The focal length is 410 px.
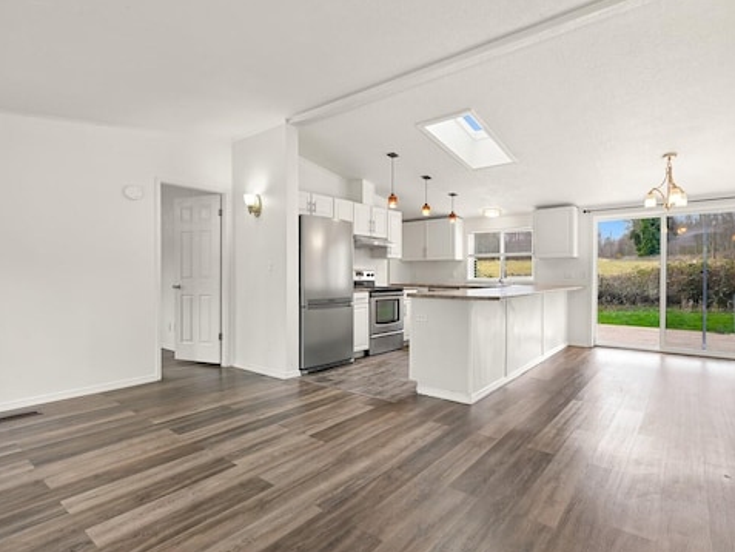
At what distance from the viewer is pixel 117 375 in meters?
4.16

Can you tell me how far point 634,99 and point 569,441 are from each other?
2.86 m

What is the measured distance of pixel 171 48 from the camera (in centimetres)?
276

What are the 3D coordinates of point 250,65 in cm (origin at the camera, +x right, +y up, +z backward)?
(-87, 158, -305)

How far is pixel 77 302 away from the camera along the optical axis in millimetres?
3907

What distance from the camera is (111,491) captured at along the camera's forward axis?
7.23 feet

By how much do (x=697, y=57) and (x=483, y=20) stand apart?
1636 millimetres

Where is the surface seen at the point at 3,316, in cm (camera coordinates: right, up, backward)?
(-297, -33, -355)

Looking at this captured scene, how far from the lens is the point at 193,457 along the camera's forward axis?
8.42 ft

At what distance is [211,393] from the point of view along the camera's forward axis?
12.8 ft

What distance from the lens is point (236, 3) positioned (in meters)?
2.30

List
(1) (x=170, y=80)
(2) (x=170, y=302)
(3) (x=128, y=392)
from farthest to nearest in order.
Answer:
(2) (x=170, y=302) → (3) (x=128, y=392) → (1) (x=170, y=80)

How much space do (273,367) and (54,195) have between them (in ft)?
8.42

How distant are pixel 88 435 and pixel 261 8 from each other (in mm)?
3004

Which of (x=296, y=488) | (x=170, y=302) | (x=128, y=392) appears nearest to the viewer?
(x=296, y=488)

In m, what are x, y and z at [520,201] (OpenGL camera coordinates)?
(2.44, 1.20, -6.28)

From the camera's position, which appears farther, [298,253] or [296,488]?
[298,253]

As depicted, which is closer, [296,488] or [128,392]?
[296,488]

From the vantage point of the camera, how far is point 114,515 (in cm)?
198

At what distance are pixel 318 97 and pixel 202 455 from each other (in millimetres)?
3016

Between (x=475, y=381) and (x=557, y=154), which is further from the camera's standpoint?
(x=557, y=154)

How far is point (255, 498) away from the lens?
2.08 m

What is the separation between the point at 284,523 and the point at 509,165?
4650 mm
